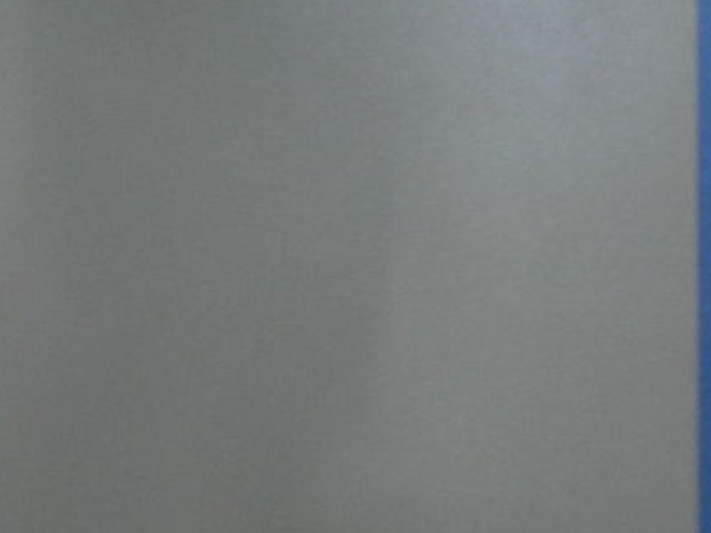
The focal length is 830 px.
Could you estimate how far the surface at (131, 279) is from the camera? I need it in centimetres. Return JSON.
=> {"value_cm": 35.1}
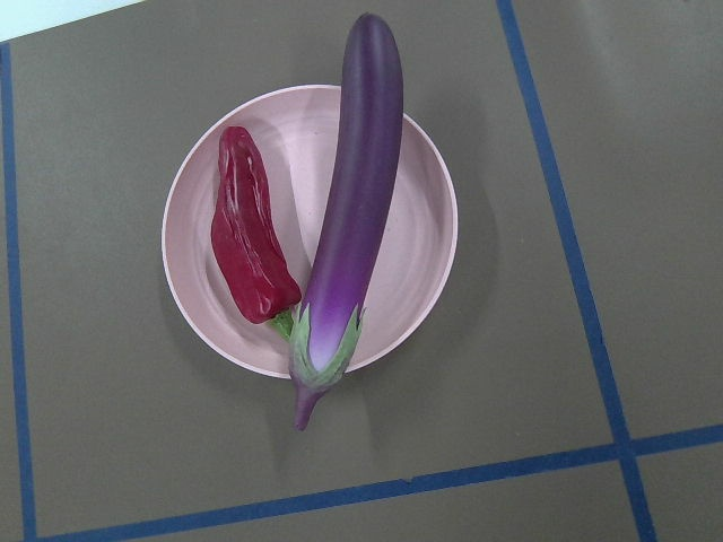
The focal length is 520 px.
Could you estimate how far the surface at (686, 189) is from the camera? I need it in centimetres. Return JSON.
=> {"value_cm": 34.4}
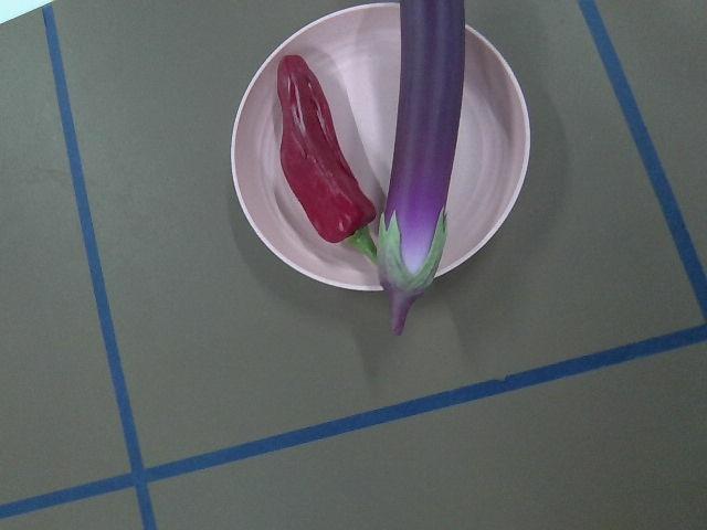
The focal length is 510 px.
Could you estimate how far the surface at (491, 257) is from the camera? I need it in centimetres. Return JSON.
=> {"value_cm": 34.5}
